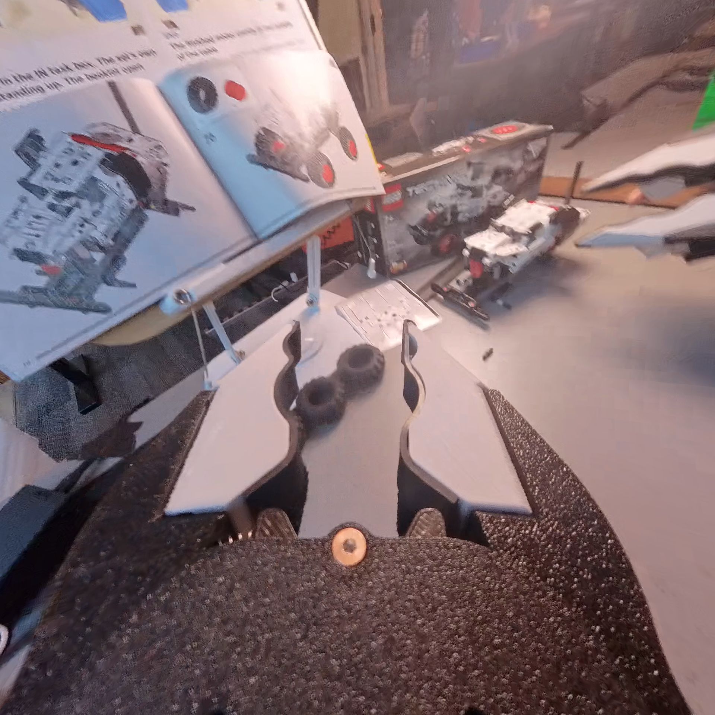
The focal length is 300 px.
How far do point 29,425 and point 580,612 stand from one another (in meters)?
2.18

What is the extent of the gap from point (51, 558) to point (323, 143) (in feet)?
1.49

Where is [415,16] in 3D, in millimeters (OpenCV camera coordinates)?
(84, -494, 435)

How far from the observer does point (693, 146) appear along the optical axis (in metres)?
0.25

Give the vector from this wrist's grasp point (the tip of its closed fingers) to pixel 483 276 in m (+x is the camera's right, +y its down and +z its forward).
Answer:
(0.163, -0.091, 0.237)

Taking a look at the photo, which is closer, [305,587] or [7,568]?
[305,587]

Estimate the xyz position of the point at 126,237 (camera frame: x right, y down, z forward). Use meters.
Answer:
(-0.164, -0.085, 0.212)

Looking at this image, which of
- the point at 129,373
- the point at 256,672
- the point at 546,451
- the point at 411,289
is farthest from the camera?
the point at 129,373

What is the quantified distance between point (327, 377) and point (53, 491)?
0.29 meters

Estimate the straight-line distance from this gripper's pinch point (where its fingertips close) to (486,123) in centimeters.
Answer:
63.7

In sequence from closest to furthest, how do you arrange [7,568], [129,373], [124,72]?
[124,72] < [7,568] < [129,373]

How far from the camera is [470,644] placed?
1.64 inches

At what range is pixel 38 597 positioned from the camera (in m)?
0.26

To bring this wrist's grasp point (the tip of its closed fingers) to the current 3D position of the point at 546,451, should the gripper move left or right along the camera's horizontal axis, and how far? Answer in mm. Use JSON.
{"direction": "right", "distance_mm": 47}

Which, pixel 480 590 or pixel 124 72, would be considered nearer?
pixel 480 590

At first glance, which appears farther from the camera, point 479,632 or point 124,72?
point 124,72

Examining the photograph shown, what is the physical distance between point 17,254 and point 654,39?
1.32m

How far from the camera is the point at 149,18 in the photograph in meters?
0.22

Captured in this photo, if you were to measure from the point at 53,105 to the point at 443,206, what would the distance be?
0.40 metres

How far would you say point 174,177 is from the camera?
22.3 centimetres

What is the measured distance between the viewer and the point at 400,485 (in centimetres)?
23.2

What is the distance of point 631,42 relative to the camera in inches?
27.83

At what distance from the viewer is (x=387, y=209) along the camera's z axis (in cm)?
41.4

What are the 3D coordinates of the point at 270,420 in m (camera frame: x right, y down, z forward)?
(-0.024, 0.017, 0.082)

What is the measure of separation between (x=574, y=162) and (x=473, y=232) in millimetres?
308

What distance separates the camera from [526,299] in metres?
0.39

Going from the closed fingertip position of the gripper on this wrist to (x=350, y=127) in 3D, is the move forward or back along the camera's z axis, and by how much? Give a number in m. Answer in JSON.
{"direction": "forward", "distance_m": 0.158}
